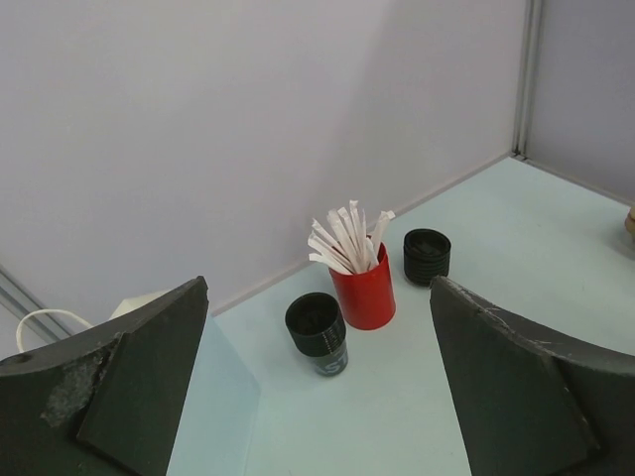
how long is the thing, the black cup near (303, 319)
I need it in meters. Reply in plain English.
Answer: Judging from the image, the black cup near (303, 319) is about 0.15 meters long.
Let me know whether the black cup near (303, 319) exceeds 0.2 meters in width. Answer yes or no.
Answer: no
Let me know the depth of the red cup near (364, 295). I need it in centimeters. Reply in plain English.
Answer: The red cup near (364, 295) sits 67 centimeters from the camera.
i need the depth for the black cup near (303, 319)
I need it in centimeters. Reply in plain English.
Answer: The distance from the camera to the black cup near (303, 319) is 66 centimeters.
